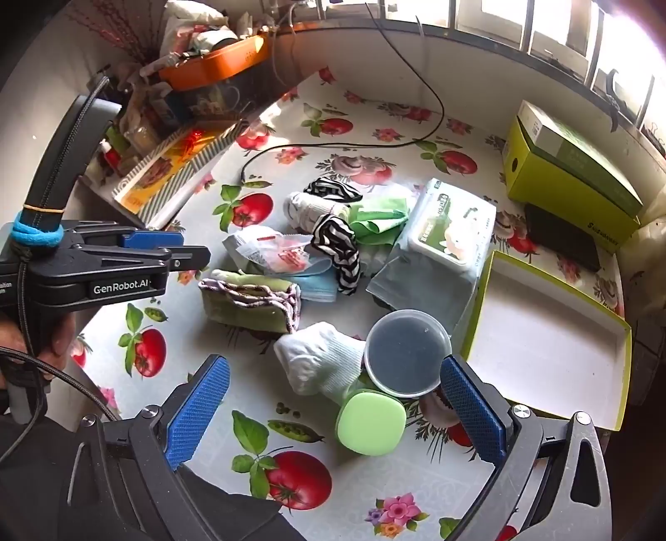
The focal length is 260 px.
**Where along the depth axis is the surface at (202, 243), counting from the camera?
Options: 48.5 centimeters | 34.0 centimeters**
34.0 centimeters

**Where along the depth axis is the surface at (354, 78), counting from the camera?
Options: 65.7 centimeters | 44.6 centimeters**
44.6 centimeters

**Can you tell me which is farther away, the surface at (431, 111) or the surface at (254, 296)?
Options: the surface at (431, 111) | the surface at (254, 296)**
the surface at (431, 111)

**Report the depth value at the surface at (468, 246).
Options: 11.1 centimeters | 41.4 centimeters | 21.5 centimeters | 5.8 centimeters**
21.5 centimeters

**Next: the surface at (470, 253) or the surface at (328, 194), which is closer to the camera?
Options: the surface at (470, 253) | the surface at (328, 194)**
the surface at (470, 253)

